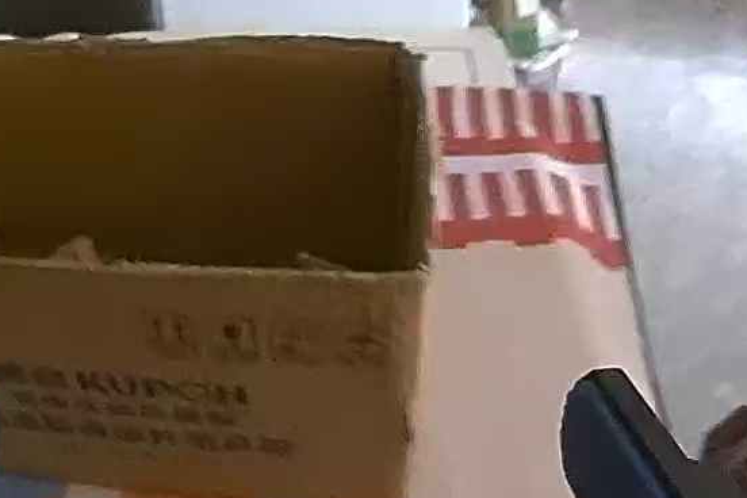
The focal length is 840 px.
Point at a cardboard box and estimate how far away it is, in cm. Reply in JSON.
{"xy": [232, 343], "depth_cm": 27.3}
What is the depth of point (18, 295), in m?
0.272
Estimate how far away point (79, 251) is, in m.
0.430
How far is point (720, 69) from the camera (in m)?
2.068
